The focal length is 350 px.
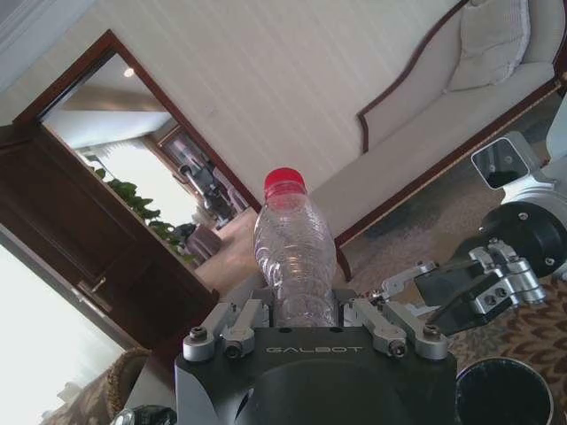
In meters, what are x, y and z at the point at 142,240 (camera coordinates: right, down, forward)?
(-1.033, 0.169, 2.509)

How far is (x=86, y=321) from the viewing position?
1.987 meters

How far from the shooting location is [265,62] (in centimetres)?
236.9

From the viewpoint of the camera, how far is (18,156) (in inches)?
82.29

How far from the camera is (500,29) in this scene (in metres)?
1.936

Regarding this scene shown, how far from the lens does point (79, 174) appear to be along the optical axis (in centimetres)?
237.9

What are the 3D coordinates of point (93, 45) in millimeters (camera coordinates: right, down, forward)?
(-1233, -1100, 2218)

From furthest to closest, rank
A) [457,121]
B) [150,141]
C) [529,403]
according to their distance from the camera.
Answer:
[150,141] > [457,121] > [529,403]

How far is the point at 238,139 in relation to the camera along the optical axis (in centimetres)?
251.0

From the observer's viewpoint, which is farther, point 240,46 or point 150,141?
point 150,141

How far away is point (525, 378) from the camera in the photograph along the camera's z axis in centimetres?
83.4

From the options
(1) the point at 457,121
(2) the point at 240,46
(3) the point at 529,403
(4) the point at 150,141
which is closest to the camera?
(3) the point at 529,403

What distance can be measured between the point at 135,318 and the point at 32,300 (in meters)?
0.555

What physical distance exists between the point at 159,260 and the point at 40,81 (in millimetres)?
1426

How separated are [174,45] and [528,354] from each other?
2.486 m

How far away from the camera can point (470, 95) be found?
207.2 cm

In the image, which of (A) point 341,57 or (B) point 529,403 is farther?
(A) point 341,57

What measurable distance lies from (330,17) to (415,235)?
1539 mm

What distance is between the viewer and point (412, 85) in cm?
244.7

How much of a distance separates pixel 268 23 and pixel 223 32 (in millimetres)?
305

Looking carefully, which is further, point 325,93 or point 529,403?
point 325,93

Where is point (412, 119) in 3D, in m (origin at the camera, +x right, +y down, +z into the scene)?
(0.890, -0.681, 2.444)

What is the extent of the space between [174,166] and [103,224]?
2.738m
